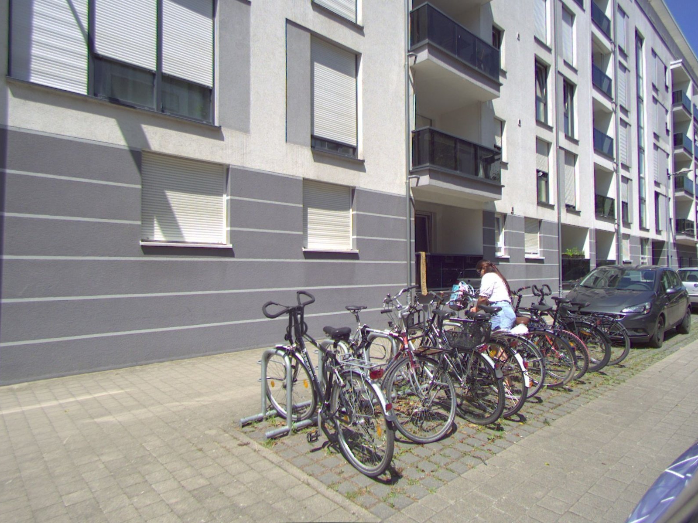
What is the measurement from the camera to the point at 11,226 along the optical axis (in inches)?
200

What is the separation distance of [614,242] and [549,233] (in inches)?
309

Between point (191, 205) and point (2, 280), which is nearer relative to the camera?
point (2, 280)

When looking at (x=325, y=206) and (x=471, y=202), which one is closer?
(x=325, y=206)

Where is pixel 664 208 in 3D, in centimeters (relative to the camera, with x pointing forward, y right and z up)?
(2752, 1943, 315)

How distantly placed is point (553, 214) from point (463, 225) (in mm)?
4893

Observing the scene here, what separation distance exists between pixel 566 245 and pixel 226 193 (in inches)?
665

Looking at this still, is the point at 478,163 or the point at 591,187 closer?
the point at 478,163

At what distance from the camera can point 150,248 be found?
244 inches

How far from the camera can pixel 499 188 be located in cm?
1225

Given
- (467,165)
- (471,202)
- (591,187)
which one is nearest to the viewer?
(471,202)

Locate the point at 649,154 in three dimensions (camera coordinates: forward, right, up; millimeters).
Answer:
(25606, 17270, 5965)

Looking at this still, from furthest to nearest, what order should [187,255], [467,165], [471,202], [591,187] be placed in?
[591,187] > [467,165] > [471,202] > [187,255]

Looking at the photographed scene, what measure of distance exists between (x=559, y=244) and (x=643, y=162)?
1285 cm

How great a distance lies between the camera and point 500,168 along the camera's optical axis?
13340 mm

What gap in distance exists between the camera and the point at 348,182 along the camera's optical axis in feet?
29.7

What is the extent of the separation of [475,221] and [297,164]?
265 inches

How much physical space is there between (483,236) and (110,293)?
395 inches

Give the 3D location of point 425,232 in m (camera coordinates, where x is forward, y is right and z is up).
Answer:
(13.79, 2.39, 0.89)

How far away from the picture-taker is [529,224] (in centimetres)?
1503

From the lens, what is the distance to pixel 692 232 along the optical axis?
29973mm

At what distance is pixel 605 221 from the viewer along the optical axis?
65.1 ft

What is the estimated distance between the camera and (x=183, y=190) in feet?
22.1
